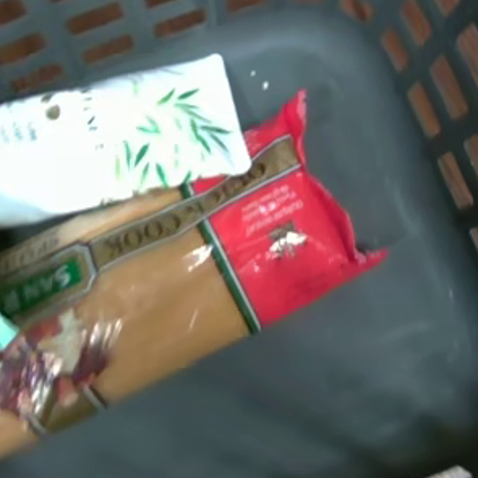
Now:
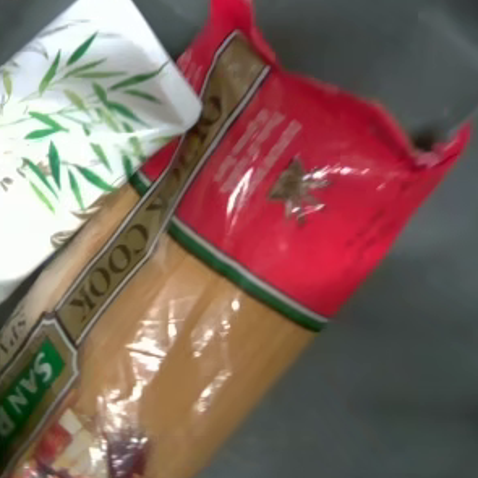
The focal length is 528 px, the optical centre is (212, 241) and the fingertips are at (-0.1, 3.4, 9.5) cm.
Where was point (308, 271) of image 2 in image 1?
[266, 291]
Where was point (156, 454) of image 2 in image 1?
[113, 367]
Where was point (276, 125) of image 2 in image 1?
[290, 198]
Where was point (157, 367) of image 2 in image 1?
[148, 308]
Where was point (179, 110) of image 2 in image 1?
[234, 160]
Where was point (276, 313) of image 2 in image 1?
[236, 307]
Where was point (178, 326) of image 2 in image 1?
[175, 287]
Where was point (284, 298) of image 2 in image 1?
[246, 301]
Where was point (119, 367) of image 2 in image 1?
[122, 296]
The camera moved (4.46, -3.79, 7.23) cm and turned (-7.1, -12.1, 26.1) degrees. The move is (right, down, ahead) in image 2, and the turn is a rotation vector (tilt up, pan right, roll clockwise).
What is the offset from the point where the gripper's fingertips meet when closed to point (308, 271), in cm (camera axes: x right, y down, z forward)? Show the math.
Match in image 1: (266, 291)
Lens distortion: small
Without the rotation = (266, 291) rotated by (7.1, 12.1, -26.1) degrees = (382, 172)
Parallax in y = 172 - 271 = -99 px
Pixels from centre = 172 - 241 = -69 px
Depth = (focal length * move down - pixels from centre * move ahead) / parallax = (528 * (-3.79) - (-69) * 7.23) / (-99) = (-2001.12 - (-498.87)) / (-99) = -1502.25 / (-99) = 15.2 cm
Right of the camera = (x - centre x) * depth / focal length = (308 - 212) * 15.2 / 528 = 2.8 cm
Down from the camera = (y - centre y) * depth / focal length = (271 - 241) * 15.2 / 528 = 0.9 cm
From the fingertips = (right, down, depth) - fingertips = (2.8, 0.9, 15.2) - (-0.1, 3.4, 9.5) = (2.9, -2.5, 5.7) cm
Would the fingertips close on that exact spot? no
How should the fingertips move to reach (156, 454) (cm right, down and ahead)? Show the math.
Match in image 1: (113, 367)
Lens distortion: small
Without the rotation = (113, 367) rotated by (7.1, 12.1, -26.1) degrees = (272, 306)
Parallax in y = 306 - 454 = -148 px
Pixels from centre = 306 - 241 = 65 px
Depth = (focal length * move down - pixels from centre * move ahead) / parallax = (528 * (-3.79) - 65 * 7.23) / (-148) = (-2001.12 - 469.95) / (-148) = -2471.07 / (-148) = 16.7 cm
Right of the camera = (x - centre x) * depth / focal length = (156 - 212) * 16.7 / 528 = -1.8 cm
Down from the camera = (y - centre y) * depth / focal length = (454 - 241) * 16.7 / 528 = 6.7 cm
From the fingertips = (right, down, depth) - fingertips = (-1.8, 6.7, 16.7) - (-0.1, 3.4, 9.5) = (-1.7, 3.3, 7.2) cm
Would the fingertips close on that exact spot? no
